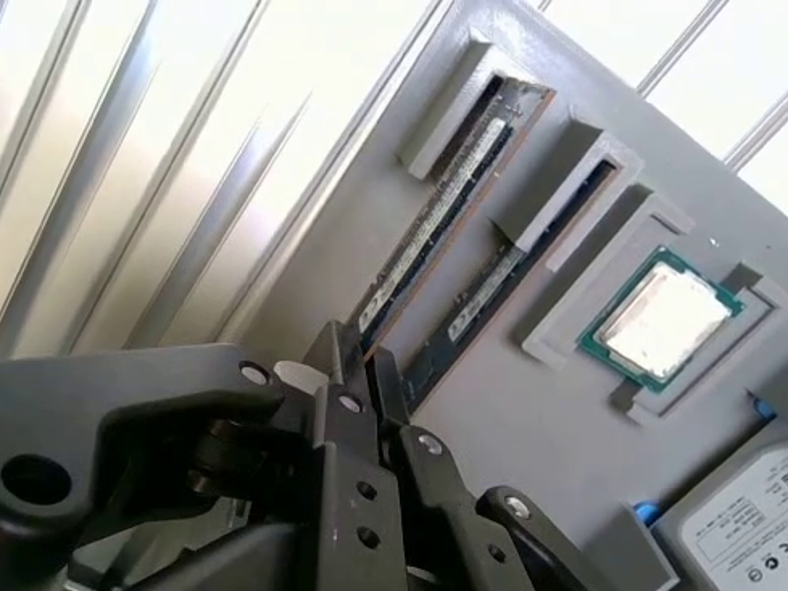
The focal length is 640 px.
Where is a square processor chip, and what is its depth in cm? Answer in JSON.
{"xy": [667, 309], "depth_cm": 19.4}
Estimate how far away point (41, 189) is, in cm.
19.2
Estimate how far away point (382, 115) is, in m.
0.180
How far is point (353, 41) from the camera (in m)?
0.173
